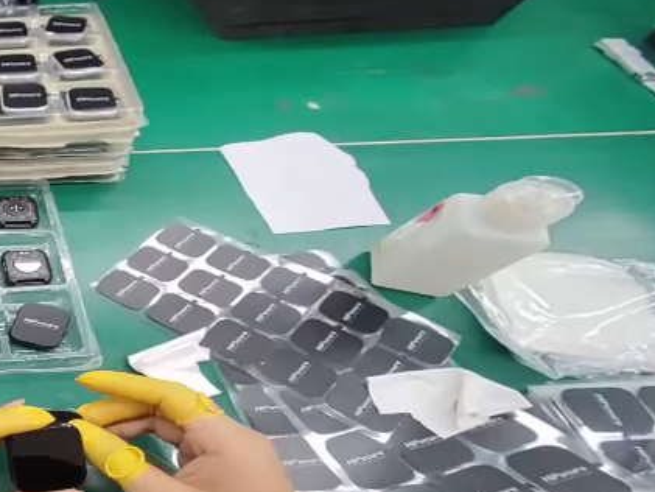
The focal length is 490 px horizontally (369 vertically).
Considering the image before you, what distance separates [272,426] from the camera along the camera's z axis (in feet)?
1.205

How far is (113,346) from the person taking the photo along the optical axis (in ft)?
1.154

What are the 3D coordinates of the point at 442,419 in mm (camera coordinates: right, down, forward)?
(75, 149, 430)

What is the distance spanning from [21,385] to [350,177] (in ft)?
1.264

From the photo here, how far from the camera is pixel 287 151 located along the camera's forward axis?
0.576m

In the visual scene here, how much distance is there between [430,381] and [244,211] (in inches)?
8.52

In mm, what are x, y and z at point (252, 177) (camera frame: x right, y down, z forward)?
(-51, -85, 544)

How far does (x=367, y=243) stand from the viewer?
54.1cm

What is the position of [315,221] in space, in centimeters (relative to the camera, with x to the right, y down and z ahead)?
(-0.2, -2.9, 53.1)

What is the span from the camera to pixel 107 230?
0.433 m

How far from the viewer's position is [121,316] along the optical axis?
0.374m

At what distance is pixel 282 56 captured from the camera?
734 millimetres

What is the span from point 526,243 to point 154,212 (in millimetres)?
229

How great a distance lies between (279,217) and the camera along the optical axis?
1.710 ft

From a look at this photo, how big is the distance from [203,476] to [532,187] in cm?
31.5

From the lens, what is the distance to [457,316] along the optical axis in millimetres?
516
